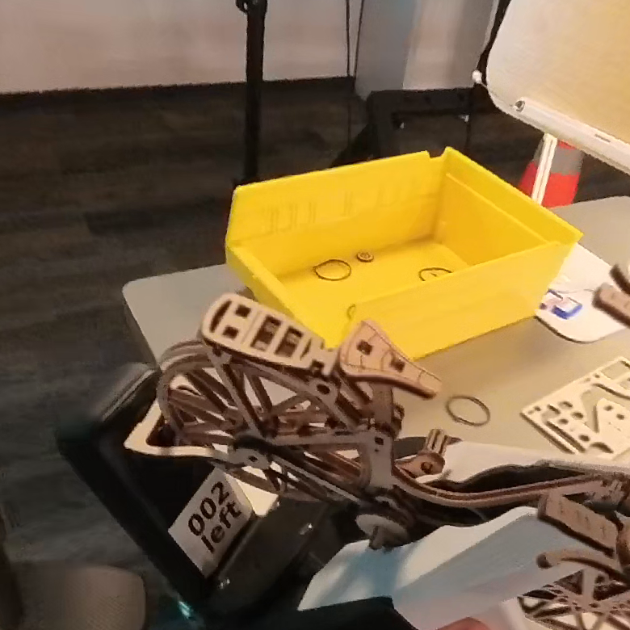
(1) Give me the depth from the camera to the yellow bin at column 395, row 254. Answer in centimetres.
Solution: 82.3cm
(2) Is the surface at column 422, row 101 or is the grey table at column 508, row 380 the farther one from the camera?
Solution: the surface at column 422, row 101
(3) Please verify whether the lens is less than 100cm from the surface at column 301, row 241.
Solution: yes
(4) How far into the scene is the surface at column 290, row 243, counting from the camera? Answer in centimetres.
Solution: 75.4cm
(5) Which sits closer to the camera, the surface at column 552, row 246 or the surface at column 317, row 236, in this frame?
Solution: the surface at column 552, row 246
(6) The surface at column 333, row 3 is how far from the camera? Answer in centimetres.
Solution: 307.1cm
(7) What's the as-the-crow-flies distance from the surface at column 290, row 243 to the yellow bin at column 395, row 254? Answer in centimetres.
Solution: 14.1cm
